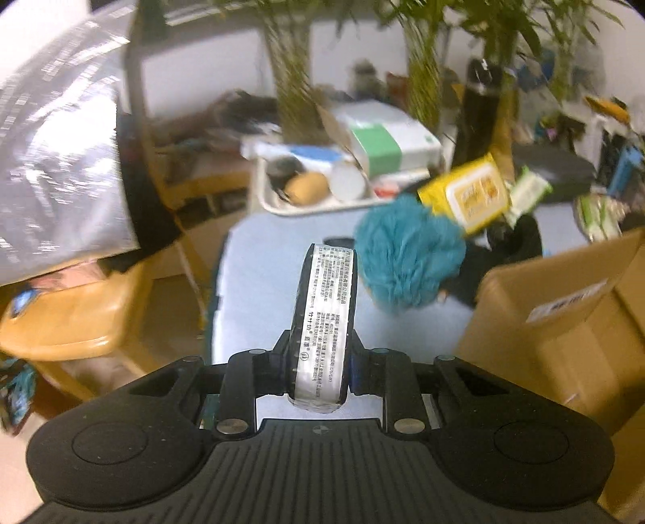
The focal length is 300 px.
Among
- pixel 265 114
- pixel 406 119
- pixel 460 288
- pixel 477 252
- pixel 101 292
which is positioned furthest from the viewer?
pixel 265 114

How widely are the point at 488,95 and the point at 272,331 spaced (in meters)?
0.461

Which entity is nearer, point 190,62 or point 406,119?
point 406,119

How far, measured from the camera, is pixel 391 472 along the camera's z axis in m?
0.046

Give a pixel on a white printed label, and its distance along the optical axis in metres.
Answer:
(327, 319), 0.119 metres

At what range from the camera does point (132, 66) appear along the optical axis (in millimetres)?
396

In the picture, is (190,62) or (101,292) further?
(190,62)

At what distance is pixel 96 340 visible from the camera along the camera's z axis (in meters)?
0.343

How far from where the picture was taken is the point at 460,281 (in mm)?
325

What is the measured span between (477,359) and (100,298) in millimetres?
515

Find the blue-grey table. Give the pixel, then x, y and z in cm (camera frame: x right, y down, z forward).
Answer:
(258, 278), at (-7.8, 1.3, 37.9)

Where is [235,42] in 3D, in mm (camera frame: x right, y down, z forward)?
(-283, -762, 766)

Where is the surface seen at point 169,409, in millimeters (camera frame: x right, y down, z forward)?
(-37, 35, 61)

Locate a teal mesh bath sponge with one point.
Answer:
(405, 258)

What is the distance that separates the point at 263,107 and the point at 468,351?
30.34 inches

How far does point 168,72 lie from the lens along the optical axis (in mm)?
791

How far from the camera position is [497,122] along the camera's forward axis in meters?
0.429

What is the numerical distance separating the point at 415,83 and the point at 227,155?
54.5cm

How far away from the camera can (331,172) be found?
17.56 inches

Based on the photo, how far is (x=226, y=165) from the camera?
2.473 ft
